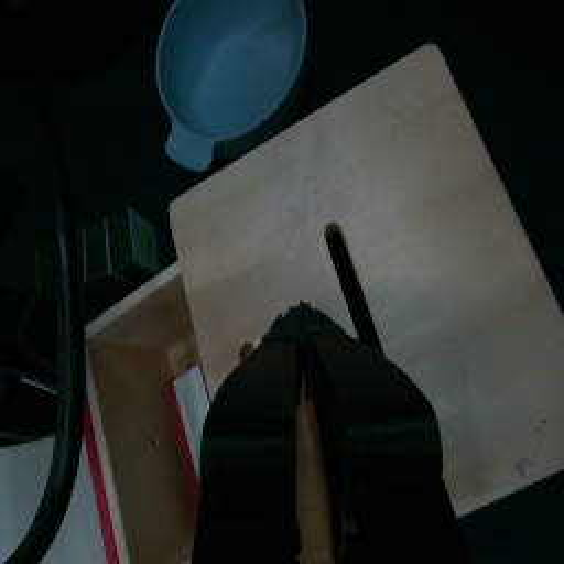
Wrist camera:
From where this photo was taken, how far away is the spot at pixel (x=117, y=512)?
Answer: 17.2 centimeters
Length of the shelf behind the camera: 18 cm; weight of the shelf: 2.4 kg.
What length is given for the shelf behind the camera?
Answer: The shelf behind the camera is given as 18 cm long.
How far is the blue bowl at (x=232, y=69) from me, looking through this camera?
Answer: 29.7 centimeters
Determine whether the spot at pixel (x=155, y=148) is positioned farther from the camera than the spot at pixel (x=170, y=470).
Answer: Yes
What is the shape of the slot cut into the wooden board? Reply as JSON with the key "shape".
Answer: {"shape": "long and narrow with a rounded end"}
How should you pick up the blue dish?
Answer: Grip its tab handle and keep it level.
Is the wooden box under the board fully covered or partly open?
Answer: The wooden box is partly open, with the board covering only some of it.
